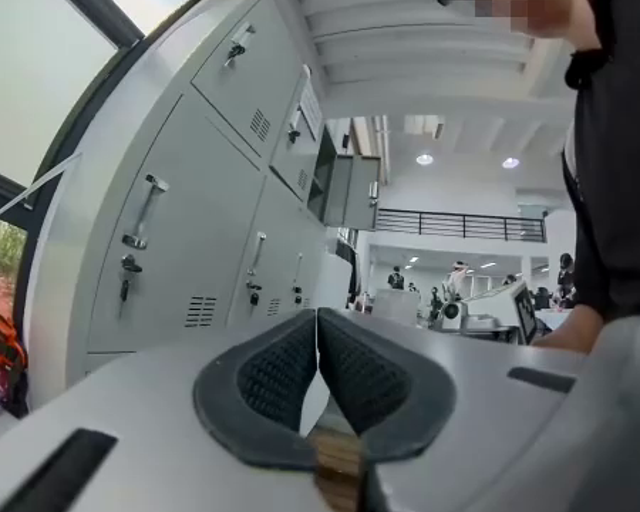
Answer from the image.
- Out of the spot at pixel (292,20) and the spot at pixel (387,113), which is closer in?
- The spot at pixel (292,20)
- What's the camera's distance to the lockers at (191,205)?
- 336 mm
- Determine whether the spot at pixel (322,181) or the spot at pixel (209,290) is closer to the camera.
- The spot at pixel (209,290)
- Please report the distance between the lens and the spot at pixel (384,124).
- 4461 mm
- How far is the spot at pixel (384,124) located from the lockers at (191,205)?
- 5468 mm
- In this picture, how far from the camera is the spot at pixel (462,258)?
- 6402 mm
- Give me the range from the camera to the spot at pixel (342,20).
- 967 mm
